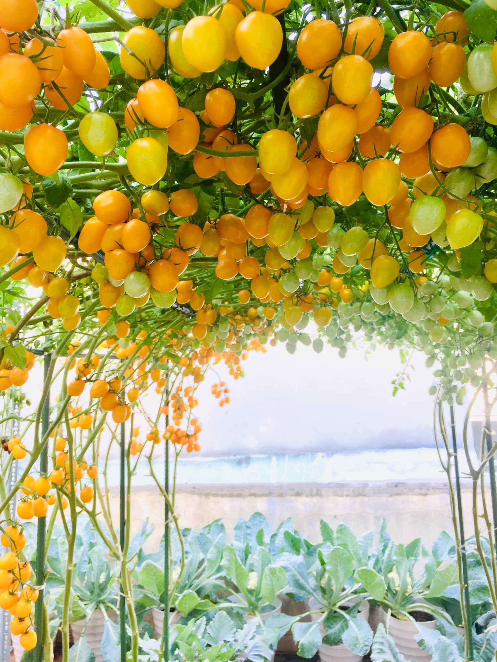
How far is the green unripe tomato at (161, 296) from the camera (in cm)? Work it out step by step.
Endpoints: (150, 296), (176, 296)
Physical span: about 2.5 cm
Span in the image = 176 - 150 = 26 px
Focal length: about 460 px
Depth = focal length * physical span / span in the image = 460 * 2.5 / 26 = 44.2 cm
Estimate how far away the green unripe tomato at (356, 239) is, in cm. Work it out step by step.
Endpoints: (364, 230), (343, 253)
Physical span: about 3.7 cm
Span in the image = sqrt((364 - 343)^2 + (253 - 230)^2) = 31 px
Depth = focal length * physical span / span in the image = 460 * 3.7 / 31 = 54.9 cm
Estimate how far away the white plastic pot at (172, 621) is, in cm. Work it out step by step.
Endpoints: (157, 608), (157, 639)
Physical span: about 17.0 cm
Span in the image = 639 - 608 = 31 px
Depth = focal length * physical span / span in the image = 460 * 17.0 / 31 = 252.3 cm
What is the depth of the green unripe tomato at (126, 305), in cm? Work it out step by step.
Endpoints: (125, 294), (125, 316)
Physical span: about 2.2 cm
Span in the image = 316 - 294 = 22 px
Depth = focal length * physical span / span in the image = 460 * 2.2 / 22 = 46.0 cm
